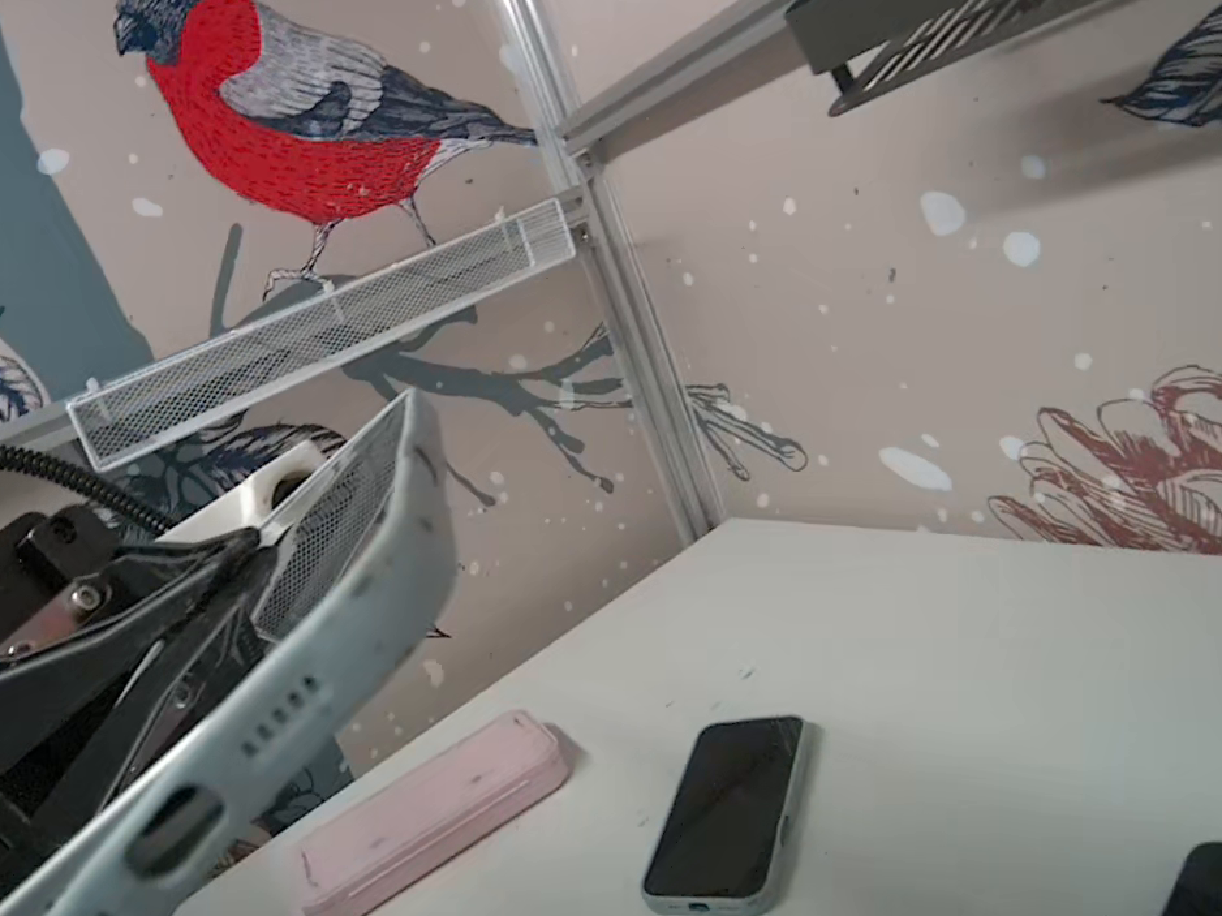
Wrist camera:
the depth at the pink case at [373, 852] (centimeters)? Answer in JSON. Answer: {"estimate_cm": 59.9}
